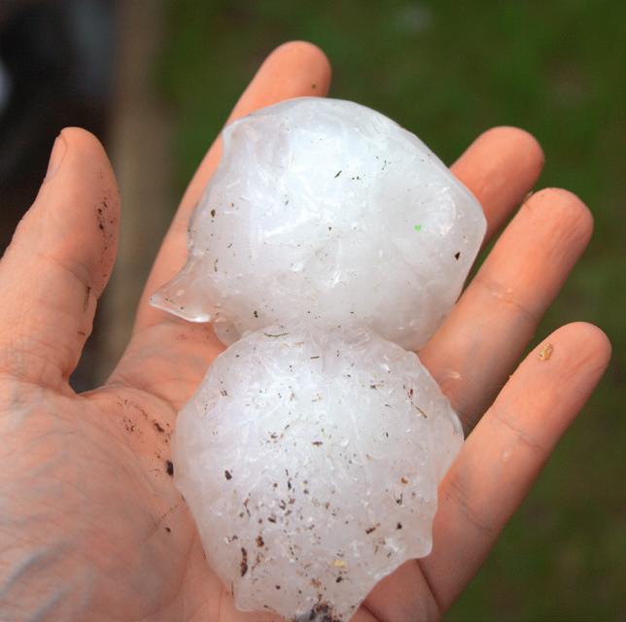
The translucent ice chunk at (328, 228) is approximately 6.0 centimeters in width.
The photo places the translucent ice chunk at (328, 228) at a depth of 25.7 centimeters.
